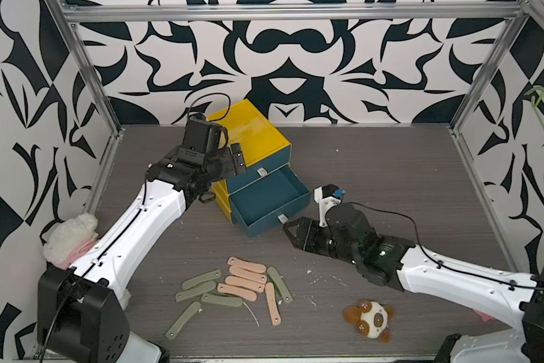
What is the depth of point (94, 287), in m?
0.428
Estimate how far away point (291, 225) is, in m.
0.784
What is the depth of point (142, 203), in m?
0.521
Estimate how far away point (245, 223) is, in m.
0.843
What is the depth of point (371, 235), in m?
0.641
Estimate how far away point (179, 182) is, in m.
0.562
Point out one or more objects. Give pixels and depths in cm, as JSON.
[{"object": "pink folding knife upright", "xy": [274, 312], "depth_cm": 84.4}, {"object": "pink folding knife top", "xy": [245, 263], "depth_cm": 91.5}, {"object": "olive folding knife", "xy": [209, 286], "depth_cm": 87.7}, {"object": "olive folding knife lowest", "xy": [187, 314], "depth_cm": 84.0}, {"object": "olive folding knife", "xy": [218, 299], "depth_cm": 86.4}, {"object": "brown white plush toy", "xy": [372, 318], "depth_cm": 80.8}]
